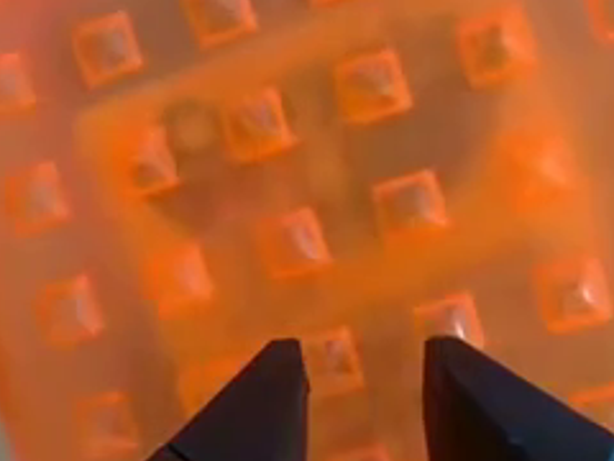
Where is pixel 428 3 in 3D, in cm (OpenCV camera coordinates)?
(1.7, -3.2, 11.8)

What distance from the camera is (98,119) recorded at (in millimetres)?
126

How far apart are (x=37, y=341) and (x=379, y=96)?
0.064 m

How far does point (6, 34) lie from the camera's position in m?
0.127

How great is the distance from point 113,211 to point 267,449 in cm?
6.4

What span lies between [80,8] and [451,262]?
67mm

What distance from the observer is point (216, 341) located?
12.4cm

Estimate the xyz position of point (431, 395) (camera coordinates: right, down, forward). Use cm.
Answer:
(1.5, 2.0, 10.2)

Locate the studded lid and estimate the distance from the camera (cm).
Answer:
[344, 290], 12.2 cm

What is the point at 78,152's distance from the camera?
0.127 metres

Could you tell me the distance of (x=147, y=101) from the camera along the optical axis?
12.5cm

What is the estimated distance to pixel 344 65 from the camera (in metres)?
0.120

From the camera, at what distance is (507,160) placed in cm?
11.8

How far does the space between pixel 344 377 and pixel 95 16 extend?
2.59 inches

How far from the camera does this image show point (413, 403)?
122mm
